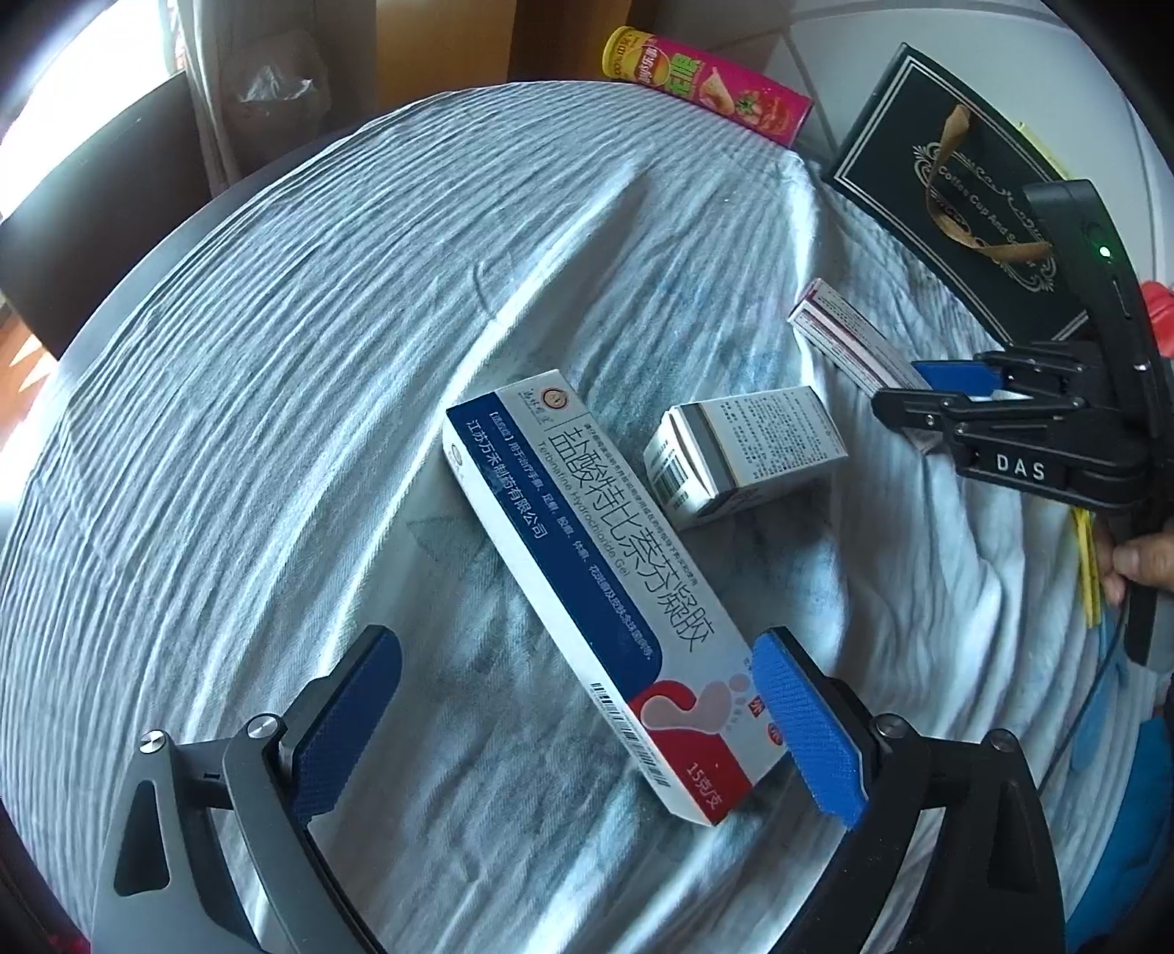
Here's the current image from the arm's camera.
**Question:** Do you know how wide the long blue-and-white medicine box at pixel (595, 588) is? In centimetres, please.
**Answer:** 4.3

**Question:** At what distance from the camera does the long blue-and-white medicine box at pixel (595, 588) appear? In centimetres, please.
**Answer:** 10.8

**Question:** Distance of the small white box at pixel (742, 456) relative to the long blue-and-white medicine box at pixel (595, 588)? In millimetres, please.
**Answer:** 55

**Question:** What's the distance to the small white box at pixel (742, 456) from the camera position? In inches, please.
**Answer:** 4.7

